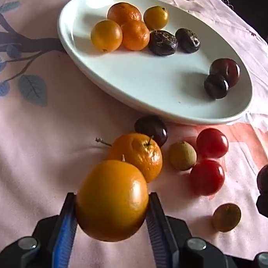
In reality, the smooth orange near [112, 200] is 3.3 cm wide.
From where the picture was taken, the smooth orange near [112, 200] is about 10.0 cm away.
